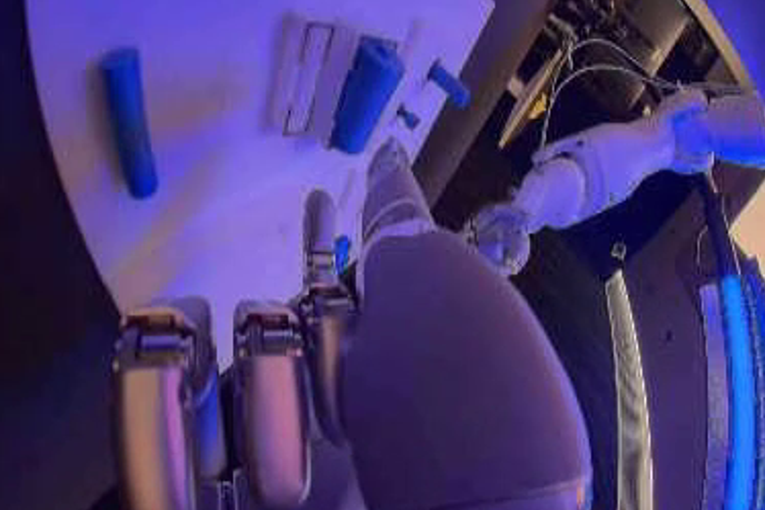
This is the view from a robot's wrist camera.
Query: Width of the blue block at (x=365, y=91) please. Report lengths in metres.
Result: 0.028 meters.
